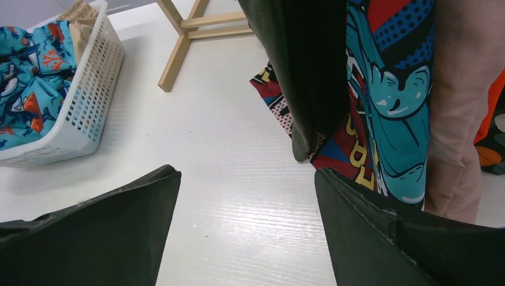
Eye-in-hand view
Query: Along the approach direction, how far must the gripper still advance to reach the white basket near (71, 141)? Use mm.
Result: Around 185 mm forward.
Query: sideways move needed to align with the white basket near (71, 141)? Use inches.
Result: That's 11.5 in to the left.
